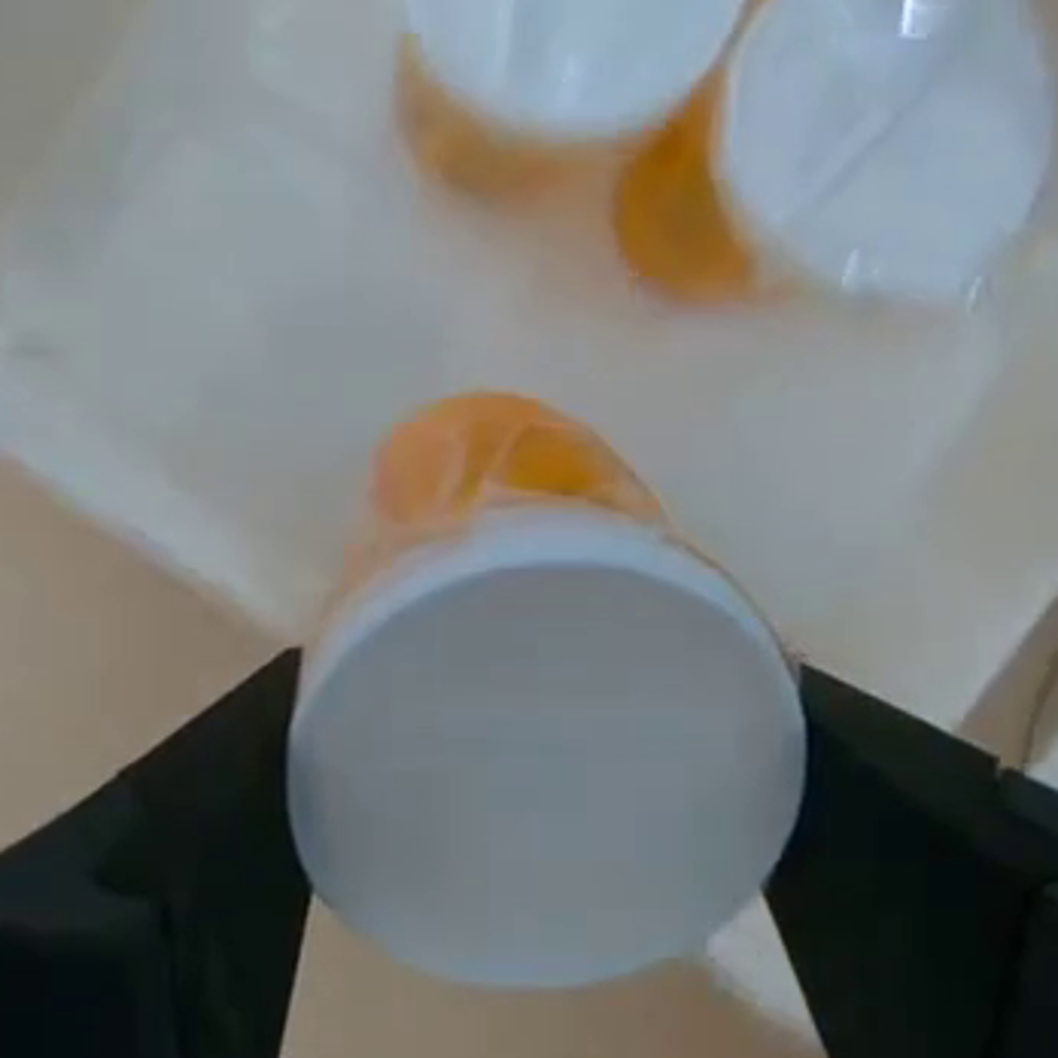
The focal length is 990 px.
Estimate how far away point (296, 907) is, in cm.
9.0
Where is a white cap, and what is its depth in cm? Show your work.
Pixel: (539, 731)
Edges: (290, 747), (804, 747)
Size in pixels = 804 − 290 = 514 px
Physical size ≈ 4.4 cm
Distance = focal length × physical size ÷ size in pixels = 990 × 4.4 ÷ 514 = 8.5 cm
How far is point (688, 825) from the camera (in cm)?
8.7
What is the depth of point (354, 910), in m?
0.088
